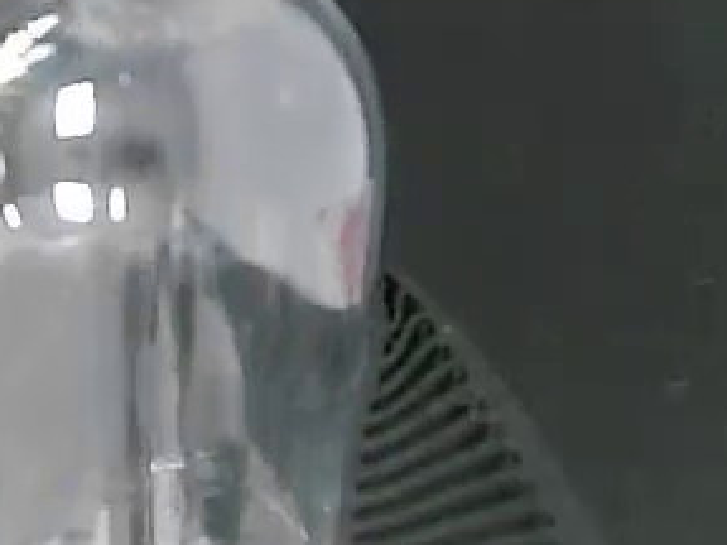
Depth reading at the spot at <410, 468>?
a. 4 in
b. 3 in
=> a. 4 in
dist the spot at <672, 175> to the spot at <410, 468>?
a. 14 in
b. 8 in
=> b. 8 in
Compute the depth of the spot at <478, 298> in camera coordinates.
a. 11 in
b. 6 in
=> a. 11 in
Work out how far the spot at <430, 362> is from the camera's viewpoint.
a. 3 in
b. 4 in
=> b. 4 in
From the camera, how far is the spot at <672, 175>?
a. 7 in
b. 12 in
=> b. 12 in
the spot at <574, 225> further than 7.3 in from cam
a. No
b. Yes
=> b. Yes
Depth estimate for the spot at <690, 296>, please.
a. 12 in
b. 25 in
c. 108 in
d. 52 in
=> a. 12 in
